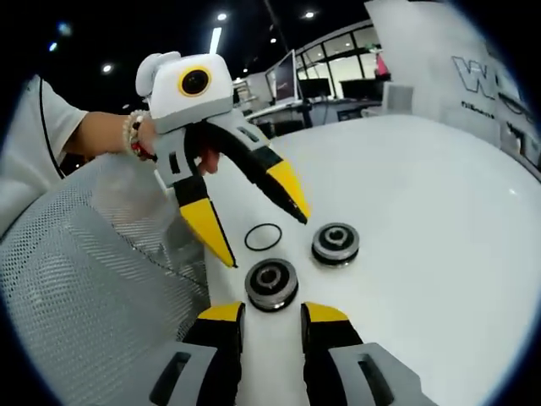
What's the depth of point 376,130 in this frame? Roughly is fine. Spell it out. eighteen inches
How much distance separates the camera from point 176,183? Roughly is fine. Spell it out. five inches
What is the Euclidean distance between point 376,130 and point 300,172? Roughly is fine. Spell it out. fifteen inches
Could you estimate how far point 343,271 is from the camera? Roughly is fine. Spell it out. five inches
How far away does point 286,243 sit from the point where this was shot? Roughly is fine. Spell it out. seven inches
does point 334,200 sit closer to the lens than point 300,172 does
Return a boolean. true
